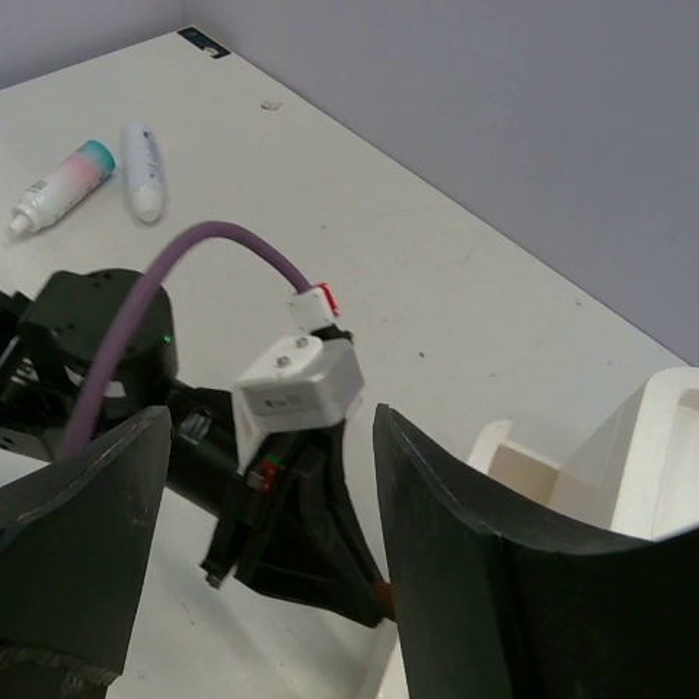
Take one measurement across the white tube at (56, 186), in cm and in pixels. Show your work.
Physical size ~ 4.2 cm
Edge pixels: (47, 175), (71, 205)
Size in pixels = sqrt((71 - 47)**2 + (205 - 175)**2) = 38 px
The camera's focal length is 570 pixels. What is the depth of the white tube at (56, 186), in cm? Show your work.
Distance from the camera = focal length * physical size / size in pixels = 570 * 4.2 / 38 = 63.0 cm
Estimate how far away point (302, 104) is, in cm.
84.2
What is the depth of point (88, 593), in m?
0.093
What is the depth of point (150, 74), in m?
0.866
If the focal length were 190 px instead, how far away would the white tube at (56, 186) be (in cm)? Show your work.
Distance from the camera = focal length * physical size / size in pixels = 190 * 4.2 / 38 = 21.0 cm
